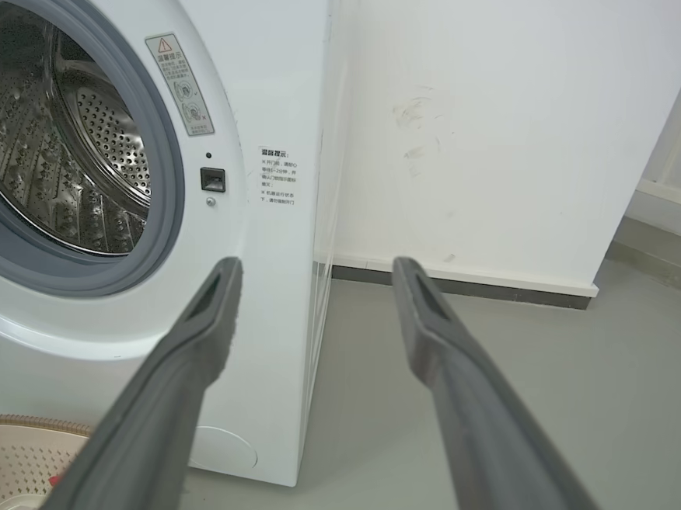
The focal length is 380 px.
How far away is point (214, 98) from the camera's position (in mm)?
308

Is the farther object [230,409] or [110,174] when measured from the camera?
[110,174]

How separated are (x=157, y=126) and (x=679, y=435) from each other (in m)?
0.991

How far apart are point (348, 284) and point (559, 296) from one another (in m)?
0.551

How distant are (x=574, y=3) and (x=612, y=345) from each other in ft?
2.446

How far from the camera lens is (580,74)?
2.559 feet

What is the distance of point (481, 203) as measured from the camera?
36.90 inches

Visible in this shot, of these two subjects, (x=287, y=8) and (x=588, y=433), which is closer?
(x=287, y=8)

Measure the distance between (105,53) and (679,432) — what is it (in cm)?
105.8

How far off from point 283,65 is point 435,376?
0.261 meters

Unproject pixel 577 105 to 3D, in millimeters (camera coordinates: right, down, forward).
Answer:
(489, -310, 808)

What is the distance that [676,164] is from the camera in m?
1.206

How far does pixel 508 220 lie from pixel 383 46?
500mm

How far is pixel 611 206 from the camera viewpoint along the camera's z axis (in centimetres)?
90.6

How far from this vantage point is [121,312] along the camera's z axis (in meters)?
0.442

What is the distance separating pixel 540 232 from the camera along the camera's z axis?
95.7cm

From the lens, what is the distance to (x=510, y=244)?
98.0 cm

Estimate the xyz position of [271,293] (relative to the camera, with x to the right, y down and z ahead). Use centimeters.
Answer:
(-7.0, 3.9, 38.3)

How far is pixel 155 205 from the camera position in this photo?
359 mm

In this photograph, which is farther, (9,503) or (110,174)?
(110,174)

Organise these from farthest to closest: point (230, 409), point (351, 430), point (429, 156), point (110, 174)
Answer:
point (429, 156) → point (110, 174) → point (351, 430) → point (230, 409)

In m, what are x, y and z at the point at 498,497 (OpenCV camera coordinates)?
(0.024, 0.037, 0.060)

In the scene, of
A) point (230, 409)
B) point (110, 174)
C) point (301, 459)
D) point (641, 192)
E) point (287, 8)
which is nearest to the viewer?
point (287, 8)
